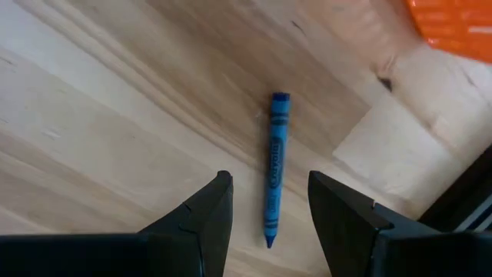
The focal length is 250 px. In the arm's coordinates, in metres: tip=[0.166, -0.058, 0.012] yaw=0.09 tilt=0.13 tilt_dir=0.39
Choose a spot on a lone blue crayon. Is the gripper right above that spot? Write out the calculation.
Lone blue crayon: at (272, 166)
Where the gripper would land: (264, 157)
Error right in the image ≈ 0.004 m
Error up in the image ≈ -0.003 m
Image right, in the arm's axes = (cos(yaw), sin(yaw)) = (cos(0.09), sin(0.09)) = (0.996, 0.090)
Image up, in the arm's axes = (-sin(yaw), cos(yaw)) = (-0.090, 0.996)
Move = error right × image right + error up × image up = 0.004 × (0.996, 0.090) + (-0.003) × (-0.090, 0.996) = (0.004, -0.003) m
Target = tip + move = (0.166, -0.058) + (0.004, -0.003) = (0.170, -0.061) m
Distance to move = √(0.004² + (-0.003)²) = 0.005 m
Lined up (within 0.02 m)? 0.005 < 0.02, so yes
